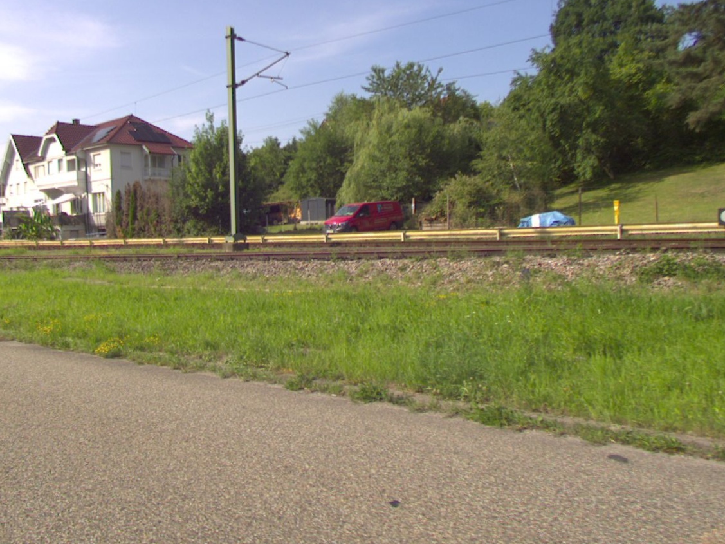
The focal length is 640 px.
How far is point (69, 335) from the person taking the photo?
378 inches

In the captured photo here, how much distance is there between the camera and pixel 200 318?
9695 millimetres

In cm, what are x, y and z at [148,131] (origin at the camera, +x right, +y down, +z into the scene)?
(-2105, -1339, 6039)

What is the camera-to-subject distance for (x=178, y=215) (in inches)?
1615

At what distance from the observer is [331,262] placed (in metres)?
16.0

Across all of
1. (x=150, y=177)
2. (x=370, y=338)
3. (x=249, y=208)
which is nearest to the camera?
(x=370, y=338)

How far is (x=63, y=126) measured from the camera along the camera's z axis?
60181 mm

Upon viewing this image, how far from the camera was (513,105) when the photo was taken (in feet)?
147

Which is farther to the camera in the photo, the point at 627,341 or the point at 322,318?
the point at 322,318

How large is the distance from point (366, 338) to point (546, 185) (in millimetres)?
32940

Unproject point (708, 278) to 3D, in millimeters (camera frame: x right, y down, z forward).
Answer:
(5258, 80, 10948)

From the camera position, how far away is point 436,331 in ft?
25.4

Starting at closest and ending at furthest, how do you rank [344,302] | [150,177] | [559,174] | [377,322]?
[377,322] < [344,302] < [559,174] < [150,177]

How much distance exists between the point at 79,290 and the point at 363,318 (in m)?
8.61

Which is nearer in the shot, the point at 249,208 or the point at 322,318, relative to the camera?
the point at 322,318

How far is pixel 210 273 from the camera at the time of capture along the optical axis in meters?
16.2

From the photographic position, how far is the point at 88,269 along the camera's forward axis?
62.3ft

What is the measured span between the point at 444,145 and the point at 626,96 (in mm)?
13151

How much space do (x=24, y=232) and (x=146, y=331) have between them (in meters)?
55.9

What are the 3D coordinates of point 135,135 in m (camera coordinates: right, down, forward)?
(-21.68, -12.70, 58.51)

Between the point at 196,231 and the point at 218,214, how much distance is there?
6.61 feet

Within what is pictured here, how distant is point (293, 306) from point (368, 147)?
118 feet

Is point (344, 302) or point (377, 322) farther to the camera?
point (344, 302)
